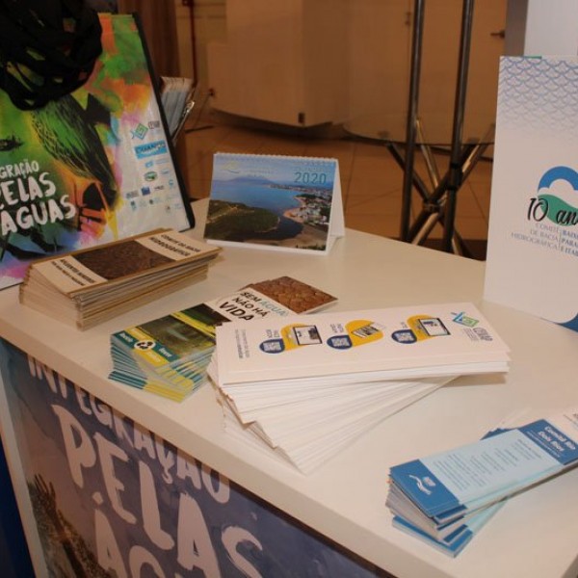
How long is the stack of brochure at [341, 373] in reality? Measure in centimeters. About 29.0 cm
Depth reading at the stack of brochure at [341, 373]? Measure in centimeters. About 104.8 cm
